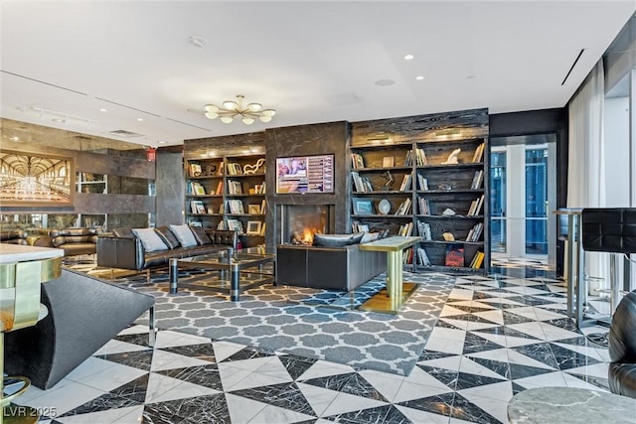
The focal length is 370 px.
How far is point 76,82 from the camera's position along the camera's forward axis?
15.0ft

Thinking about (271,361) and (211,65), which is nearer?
(271,361)

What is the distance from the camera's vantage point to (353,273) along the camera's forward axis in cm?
387

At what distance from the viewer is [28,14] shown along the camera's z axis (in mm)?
2965

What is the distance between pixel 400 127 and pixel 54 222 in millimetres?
6900

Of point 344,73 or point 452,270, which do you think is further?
point 452,270

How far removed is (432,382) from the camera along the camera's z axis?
2283 millimetres

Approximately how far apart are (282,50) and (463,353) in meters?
3.12

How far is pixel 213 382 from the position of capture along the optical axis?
2.29 metres

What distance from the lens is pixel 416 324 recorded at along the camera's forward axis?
11.2ft

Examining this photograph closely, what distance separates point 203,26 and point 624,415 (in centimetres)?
355

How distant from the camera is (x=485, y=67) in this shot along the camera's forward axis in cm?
407

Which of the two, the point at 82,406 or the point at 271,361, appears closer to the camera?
the point at 82,406

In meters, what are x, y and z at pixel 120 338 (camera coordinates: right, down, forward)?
(-1.65, 1.05, 3.10)

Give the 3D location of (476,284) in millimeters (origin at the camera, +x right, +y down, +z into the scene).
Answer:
(2234, 1022, 5230)

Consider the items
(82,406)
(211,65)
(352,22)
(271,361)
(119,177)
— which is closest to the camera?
(82,406)

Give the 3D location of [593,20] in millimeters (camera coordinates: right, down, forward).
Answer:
(2265, -1575, 3049)

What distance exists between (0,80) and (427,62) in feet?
16.4

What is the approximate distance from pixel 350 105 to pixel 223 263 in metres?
2.96

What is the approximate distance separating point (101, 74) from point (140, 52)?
97 cm

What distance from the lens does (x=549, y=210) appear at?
677 centimetres

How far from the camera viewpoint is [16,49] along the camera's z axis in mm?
3615

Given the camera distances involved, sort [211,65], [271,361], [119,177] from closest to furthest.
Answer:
[271,361] < [211,65] < [119,177]
